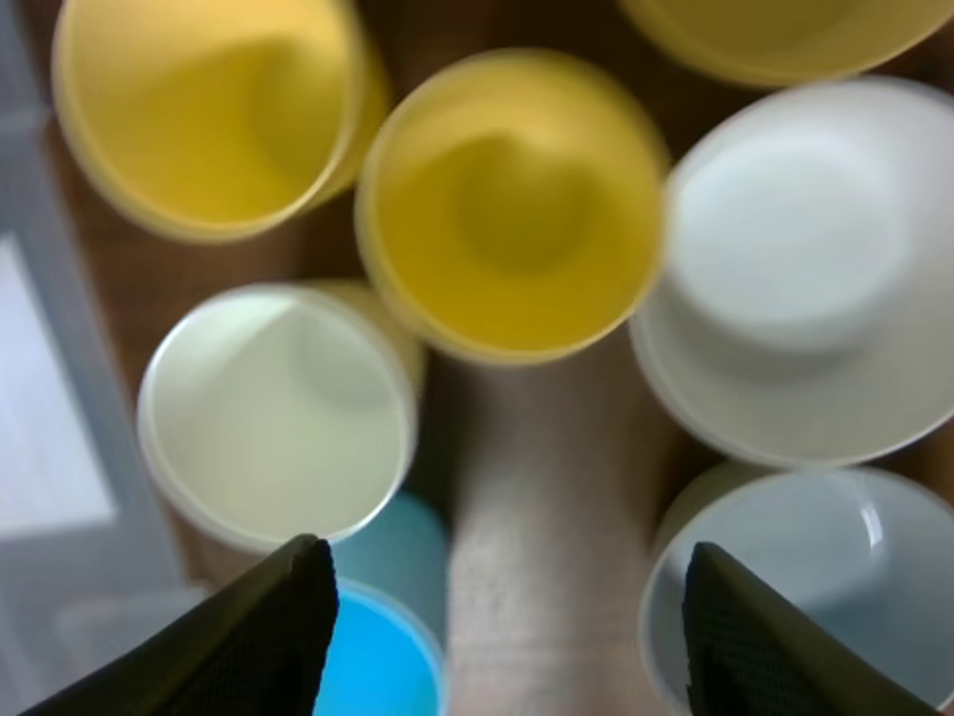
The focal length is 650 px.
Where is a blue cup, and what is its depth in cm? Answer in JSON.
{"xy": [384, 663], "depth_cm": 23.9}
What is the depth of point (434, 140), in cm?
18.8
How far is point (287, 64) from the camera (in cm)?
23.4
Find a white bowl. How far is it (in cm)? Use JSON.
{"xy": [831, 319], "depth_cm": 24.3}
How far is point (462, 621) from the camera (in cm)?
28.7
